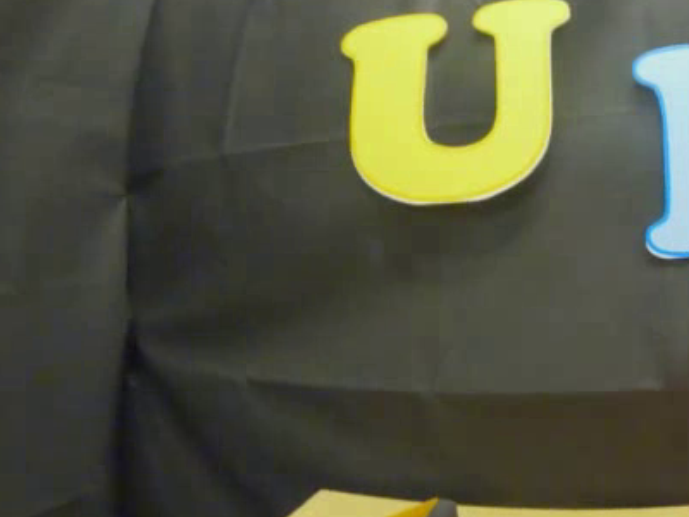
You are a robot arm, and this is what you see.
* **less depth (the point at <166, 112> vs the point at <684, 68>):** point at <684, 68>
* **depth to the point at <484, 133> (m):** 0.689
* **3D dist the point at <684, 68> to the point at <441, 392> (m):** 0.563
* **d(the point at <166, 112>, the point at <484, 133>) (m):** 0.599
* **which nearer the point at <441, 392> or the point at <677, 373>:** point at <677, 373>
